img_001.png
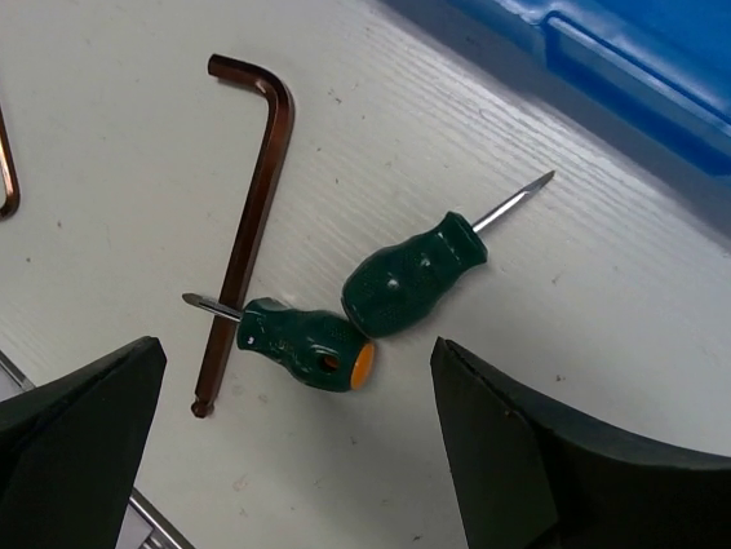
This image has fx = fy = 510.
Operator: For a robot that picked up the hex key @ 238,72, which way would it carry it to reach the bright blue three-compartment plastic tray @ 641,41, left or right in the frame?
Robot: Right
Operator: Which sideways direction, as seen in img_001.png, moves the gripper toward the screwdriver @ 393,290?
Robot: Right
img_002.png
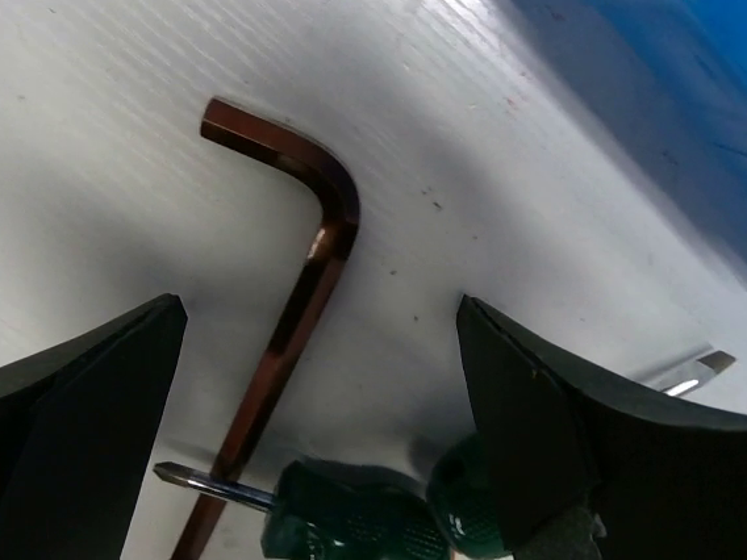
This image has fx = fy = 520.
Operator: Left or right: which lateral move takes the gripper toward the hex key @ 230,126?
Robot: Left
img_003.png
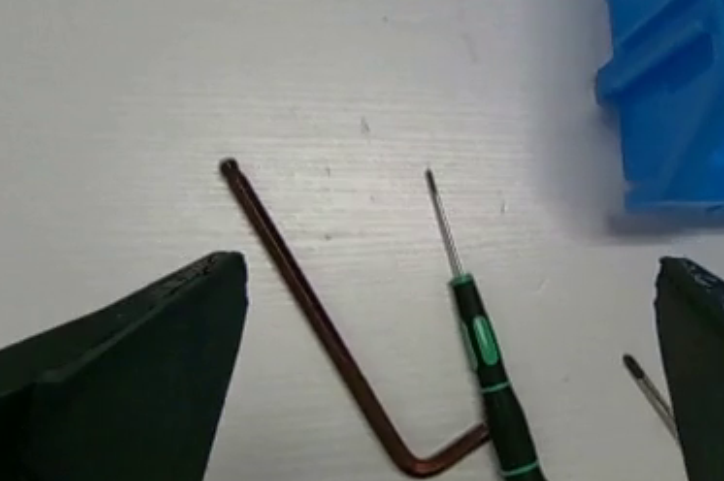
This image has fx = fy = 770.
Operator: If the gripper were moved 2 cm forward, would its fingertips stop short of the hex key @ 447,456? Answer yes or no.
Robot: Yes
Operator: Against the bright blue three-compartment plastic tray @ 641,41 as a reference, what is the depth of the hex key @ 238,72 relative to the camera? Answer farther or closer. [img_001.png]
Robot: Farther
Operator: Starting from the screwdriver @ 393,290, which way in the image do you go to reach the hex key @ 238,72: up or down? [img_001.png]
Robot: Up
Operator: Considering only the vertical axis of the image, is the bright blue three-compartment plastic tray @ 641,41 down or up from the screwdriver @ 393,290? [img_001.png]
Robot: Up
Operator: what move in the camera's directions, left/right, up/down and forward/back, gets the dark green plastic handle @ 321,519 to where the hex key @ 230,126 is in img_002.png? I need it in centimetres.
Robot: Left 2.1 cm; up 11.1 cm; back 2.7 cm
